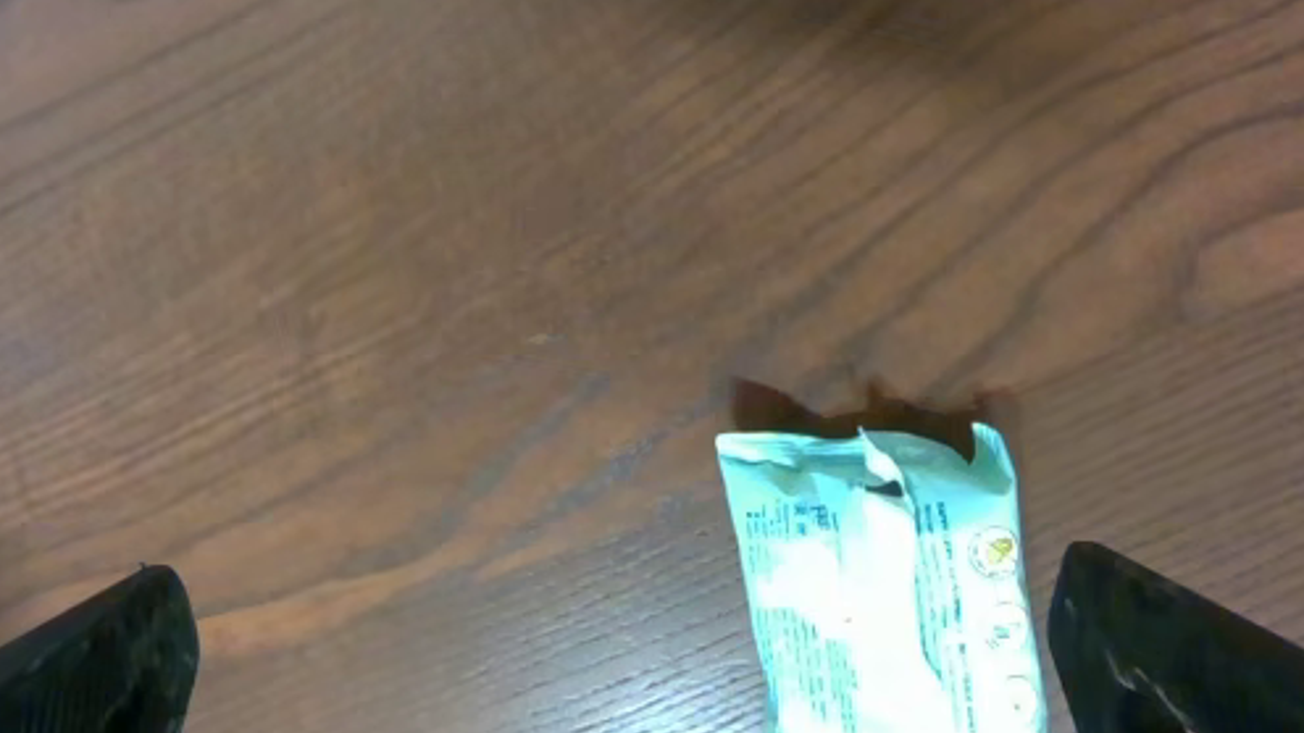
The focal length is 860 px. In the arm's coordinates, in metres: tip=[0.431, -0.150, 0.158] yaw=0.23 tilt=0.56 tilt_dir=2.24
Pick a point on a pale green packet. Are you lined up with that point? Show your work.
Pale green packet: pixel (876, 524)
Where the gripper would land: (742, 484)
Offset right in the picture ≈ 0.034 m
Offset up in the picture ≈ -0.008 m
Picture right, in the arm's axes = (cos(yaw), sin(yaw)) = (cos(0.23), sin(0.23)) = (0.974, 0.228)
Picture up, in the arm's axes = (-sin(yaw), cos(yaw)) = (-0.228, 0.974)
Move = offset right × picture right + offset up × picture up = 0.034 × (0.974, 0.228) + (-0.008) × (-0.228, 0.974) = (0.035, 0.000) m
New position = tip + move = (0.431, -0.150) + (0.035, 0.000) = (0.466, -0.150) m
Distance to move = √(0.035² + 0.000²) = 0.035 m
Lined up (within 0.02 m)? 0.035 ≥ 0.02, so no
